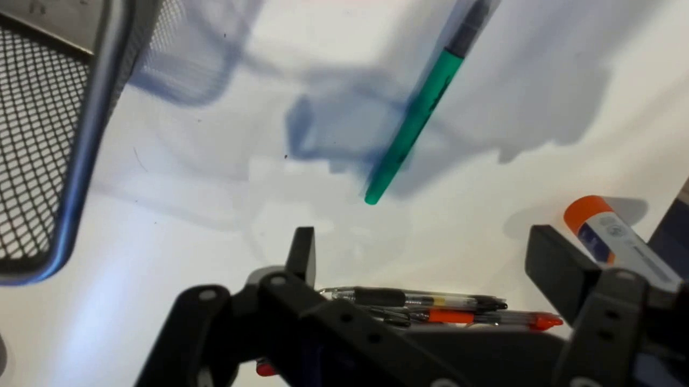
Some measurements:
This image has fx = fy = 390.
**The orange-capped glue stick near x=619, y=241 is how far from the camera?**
22.0 cm.

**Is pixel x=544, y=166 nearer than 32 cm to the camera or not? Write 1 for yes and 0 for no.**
1

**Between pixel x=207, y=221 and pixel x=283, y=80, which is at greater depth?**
Pixel x=207, y=221.

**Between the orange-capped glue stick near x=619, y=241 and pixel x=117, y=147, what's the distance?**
27.3 cm.

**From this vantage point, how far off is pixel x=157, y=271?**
25.0 cm.

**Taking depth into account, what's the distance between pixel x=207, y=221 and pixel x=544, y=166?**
20.1 cm.

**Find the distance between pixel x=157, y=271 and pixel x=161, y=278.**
0.6 cm.

